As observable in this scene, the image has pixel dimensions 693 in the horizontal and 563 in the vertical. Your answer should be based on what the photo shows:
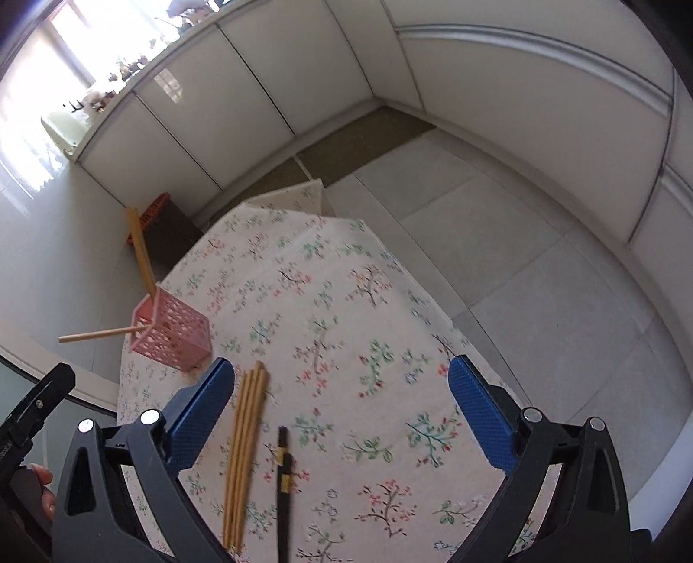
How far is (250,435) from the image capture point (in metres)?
0.24

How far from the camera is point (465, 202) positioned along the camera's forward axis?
1.987 feet

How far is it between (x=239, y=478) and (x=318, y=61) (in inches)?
49.28

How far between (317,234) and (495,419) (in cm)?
32.2

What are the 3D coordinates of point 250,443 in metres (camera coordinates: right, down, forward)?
(-0.098, 0.167, 0.237)

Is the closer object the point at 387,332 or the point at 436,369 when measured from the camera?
the point at 436,369

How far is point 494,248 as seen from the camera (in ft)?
1.69

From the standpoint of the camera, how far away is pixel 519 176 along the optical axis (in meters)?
0.57

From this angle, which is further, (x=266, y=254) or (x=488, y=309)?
(x=488, y=309)

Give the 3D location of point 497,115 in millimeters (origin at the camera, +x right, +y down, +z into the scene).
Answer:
(369, -404, 455)

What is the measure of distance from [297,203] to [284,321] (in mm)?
295

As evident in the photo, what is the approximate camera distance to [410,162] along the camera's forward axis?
76.3cm

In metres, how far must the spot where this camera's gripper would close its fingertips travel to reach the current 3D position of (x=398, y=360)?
0.11

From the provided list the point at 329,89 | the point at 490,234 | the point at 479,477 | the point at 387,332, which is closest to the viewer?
the point at 479,477

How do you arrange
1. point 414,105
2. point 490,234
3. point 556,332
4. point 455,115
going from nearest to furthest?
point 556,332
point 490,234
point 455,115
point 414,105

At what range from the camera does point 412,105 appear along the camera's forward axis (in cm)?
78.3

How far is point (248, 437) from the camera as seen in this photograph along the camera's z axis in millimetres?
241

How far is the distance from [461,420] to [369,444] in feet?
0.26

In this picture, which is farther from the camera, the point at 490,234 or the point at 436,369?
the point at 490,234

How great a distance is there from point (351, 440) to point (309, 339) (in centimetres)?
11.5

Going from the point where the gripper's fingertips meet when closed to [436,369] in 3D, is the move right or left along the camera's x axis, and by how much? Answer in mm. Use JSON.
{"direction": "right", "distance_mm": 79}

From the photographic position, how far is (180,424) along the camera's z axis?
63 millimetres

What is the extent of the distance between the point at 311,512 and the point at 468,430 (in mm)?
161

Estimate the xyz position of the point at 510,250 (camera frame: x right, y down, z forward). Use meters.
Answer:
(0.366, -0.077, 0.493)

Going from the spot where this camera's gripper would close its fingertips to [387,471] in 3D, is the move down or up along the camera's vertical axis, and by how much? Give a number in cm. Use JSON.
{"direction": "down", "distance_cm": 11.6}

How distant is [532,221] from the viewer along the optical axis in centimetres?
49.8

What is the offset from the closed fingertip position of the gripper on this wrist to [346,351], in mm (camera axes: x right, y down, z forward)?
(3, 26, 125)
